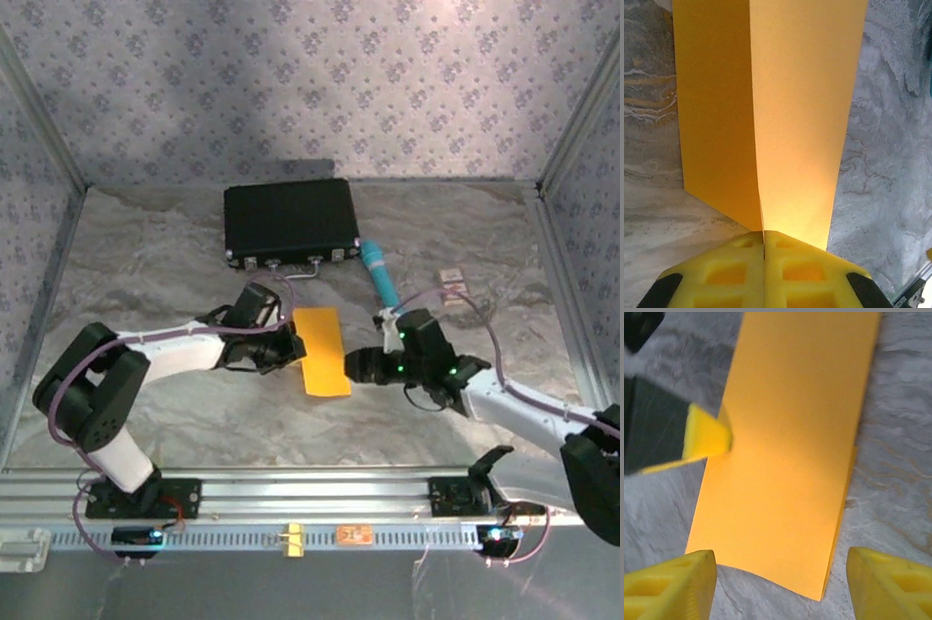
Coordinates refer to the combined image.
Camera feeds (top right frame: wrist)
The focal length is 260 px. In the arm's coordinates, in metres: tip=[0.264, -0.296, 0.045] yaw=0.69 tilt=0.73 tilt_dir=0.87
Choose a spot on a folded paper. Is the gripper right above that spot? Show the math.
Folded paper: pixel (769, 106)
Spot straight below the gripper: (715, 210)
Gap right in the image ≈ 0.021 m
Gap up in the image ≈ 0.045 m
Image right, in the arm's axes = (cos(yaw), sin(yaw)) = (cos(0.69), sin(0.69)) = (0.771, 0.637)
Image up, in the arm's axes = (-sin(yaw), cos(yaw)) = (-0.637, 0.771)
Move = gap right × image right + gap up × image up = 0.021 × (0.771, 0.637) + 0.045 × (-0.637, 0.771) = (-0.012, 0.048) m
New position = tip + move = (0.264, -0.296) + (-0.012, 0.048) = (0.252, -0.248) m
Length of the move = √((-0.012)² + 0.048²) = 0.049 m
Lined up (within 0.02 m)? 0.049 ≥ 0.02, so no
